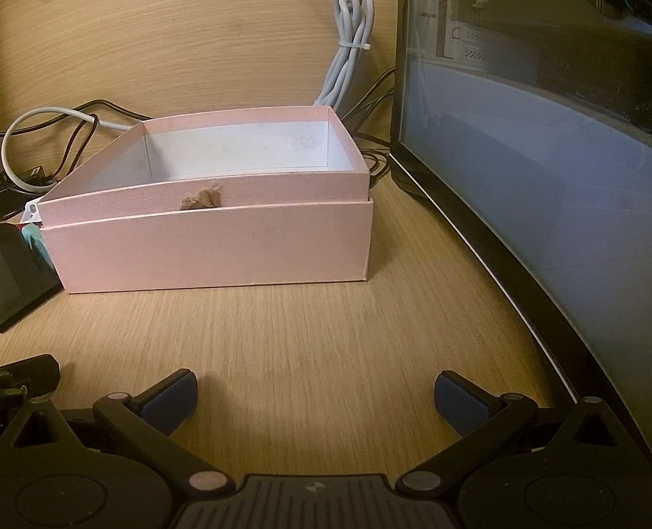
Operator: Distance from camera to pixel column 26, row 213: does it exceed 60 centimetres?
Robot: no
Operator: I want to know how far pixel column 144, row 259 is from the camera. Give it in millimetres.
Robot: ~190 millimetres
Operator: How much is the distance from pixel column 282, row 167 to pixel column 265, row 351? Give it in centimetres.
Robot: ~23.6 centimetres
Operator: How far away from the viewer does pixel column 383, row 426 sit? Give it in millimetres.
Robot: ~137 millimetres
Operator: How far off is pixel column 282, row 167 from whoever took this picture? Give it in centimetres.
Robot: ~35.9 centimetres
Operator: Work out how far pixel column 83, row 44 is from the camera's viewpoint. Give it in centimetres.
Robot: ~29.3 centimetres
